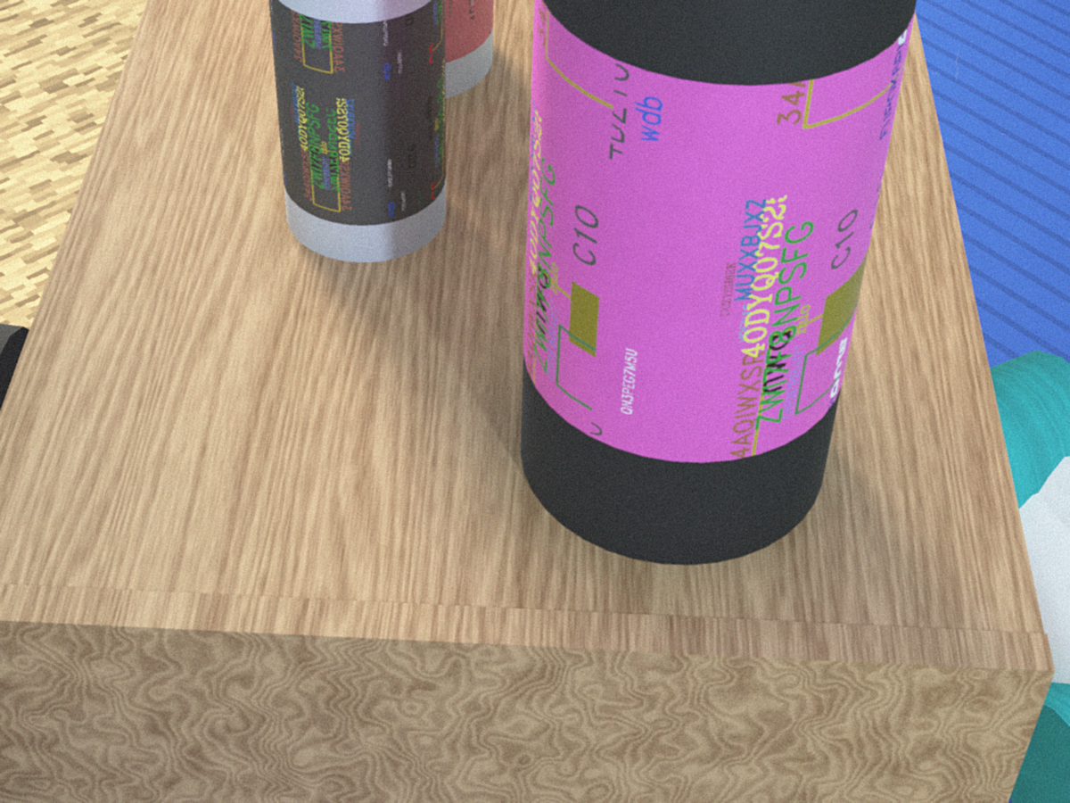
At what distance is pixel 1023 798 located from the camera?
2.598ft

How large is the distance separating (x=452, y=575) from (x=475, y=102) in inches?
8.78

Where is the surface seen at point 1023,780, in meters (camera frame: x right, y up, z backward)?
(0.208, -0.162, -0.787)

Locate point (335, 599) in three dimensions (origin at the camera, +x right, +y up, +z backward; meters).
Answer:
(-0.053, -0.052, -0.490)

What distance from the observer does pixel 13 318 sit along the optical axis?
2362 mm

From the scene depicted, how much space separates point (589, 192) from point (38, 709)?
0.704 ft

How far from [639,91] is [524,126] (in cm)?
24.9

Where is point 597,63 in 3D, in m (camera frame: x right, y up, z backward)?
(0.014, 0.074, -0.405)

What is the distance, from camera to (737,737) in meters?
0.503

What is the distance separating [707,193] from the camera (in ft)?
1.362

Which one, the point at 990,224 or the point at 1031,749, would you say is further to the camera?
the point at 990,224

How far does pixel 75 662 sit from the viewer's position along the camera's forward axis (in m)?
0.492

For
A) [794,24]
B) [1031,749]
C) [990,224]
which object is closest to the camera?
[794,24]

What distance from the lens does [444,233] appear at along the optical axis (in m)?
0.604

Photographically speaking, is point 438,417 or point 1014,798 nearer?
point 438,417

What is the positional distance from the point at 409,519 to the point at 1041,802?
0.391 metres

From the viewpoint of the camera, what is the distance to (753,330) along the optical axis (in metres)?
0.445

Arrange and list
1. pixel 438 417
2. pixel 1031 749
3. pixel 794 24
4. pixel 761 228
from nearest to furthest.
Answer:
pixel 794 24
pixel 761 228
pixel 438 417
pixel 1031 749

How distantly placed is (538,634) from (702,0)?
0.179 m

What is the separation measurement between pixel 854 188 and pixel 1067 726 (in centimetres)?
38.9

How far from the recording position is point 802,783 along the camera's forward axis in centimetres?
51.7

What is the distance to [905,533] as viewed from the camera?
51.3 centimetres
